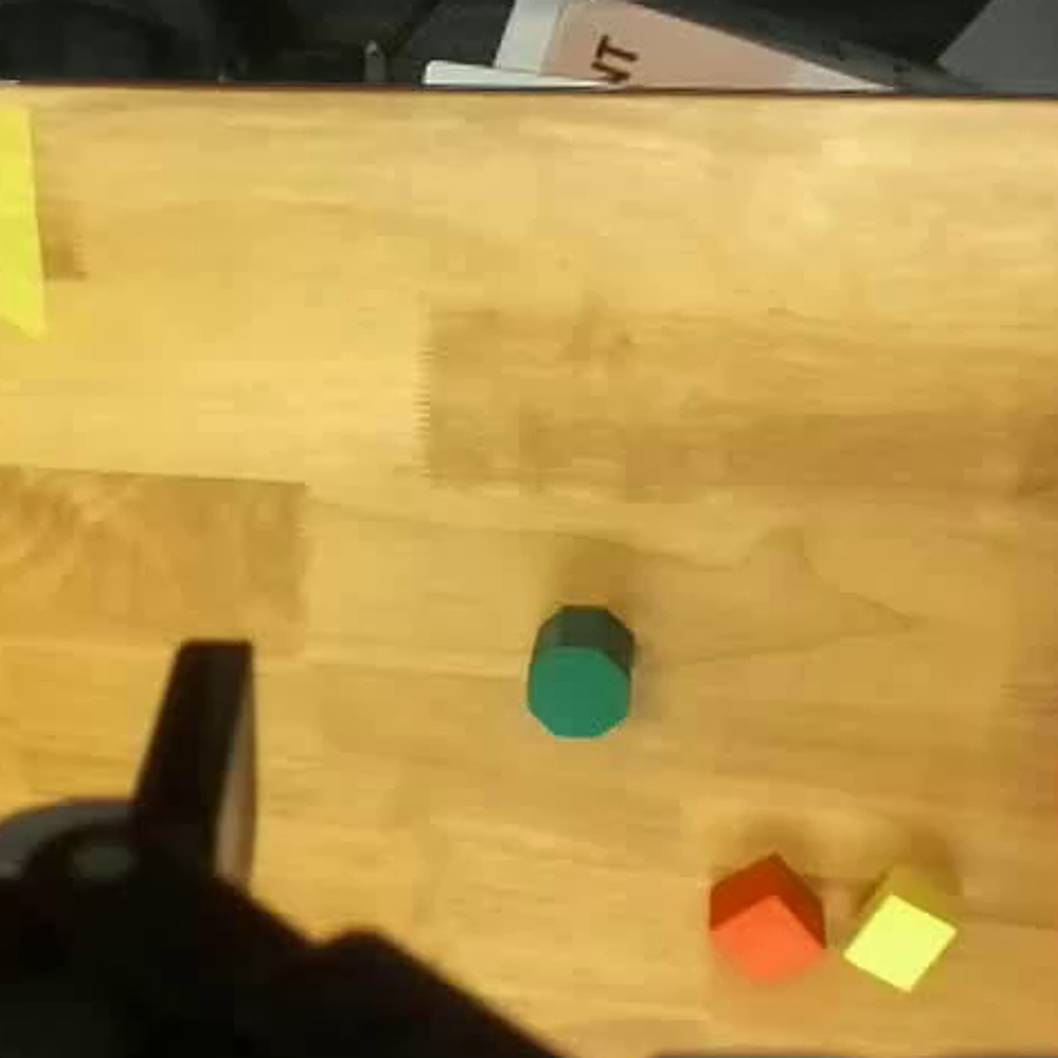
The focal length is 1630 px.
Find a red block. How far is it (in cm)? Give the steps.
Location: (767, 918)
Edge pixels: (738, 870), (792, 978)
Span in pixels = √((792 - 738)² + (978 - 870)²) = 121 px
Actual span ≈ 4.5 cm
Depth = focal length · actual span / span in pixels = 1630 · 4.5 / 121 = 60.6 cm
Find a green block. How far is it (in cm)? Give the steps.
Location: (580, 682)
Edge pixels: (581, 606), (581, 738)
Span in pixels = 738 - 606 = 132 px
Actual span ≈ 4.9 cm
Depth = focal length · actual span / span in pixels = 1630 · 4.9 / 132 = 60.5 cm
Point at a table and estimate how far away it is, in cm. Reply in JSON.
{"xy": [820, 413], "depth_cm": 58.4}
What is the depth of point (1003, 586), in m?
0.593
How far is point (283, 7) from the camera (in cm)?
132.6
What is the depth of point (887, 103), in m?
0.543
